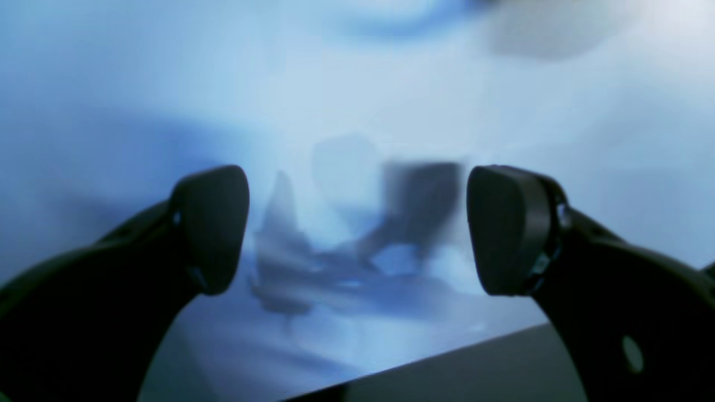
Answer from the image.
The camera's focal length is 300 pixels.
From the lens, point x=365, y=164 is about 13.2 cm away.
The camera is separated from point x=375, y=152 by 12.9 cm.
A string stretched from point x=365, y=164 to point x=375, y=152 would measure 0.7 cm.
